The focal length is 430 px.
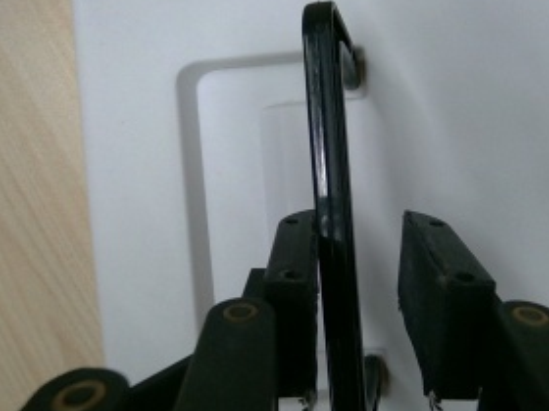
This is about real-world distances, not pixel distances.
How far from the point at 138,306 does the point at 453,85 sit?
13.0 cm

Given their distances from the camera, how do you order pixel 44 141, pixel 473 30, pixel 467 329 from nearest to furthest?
pixel 467 329
pixel 473 30
pixel 44 141

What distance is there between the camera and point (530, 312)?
0.064 meters

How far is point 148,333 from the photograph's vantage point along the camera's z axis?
14.7 centimetres

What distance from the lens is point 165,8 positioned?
0.447 feet

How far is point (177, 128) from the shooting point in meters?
0.142

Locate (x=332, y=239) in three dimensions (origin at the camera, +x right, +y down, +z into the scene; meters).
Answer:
(0.012, 0.007, 0.085)

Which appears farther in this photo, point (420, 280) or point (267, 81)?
point (267, 81)

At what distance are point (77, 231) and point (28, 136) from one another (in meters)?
0.041

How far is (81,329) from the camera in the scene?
17.3 cm

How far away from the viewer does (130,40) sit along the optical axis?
13.9 cm

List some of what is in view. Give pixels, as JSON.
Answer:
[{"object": "white lid", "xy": [508, 126]}]

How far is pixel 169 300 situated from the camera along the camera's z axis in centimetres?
14.6

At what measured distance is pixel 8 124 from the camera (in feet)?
0.570

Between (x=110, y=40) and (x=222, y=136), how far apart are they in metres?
0.045

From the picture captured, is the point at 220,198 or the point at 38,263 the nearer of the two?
the point at 220,198

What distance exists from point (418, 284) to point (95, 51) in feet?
0.398

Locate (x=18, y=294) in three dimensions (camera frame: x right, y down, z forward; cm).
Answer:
(-9.9, 3.5, 17.5)
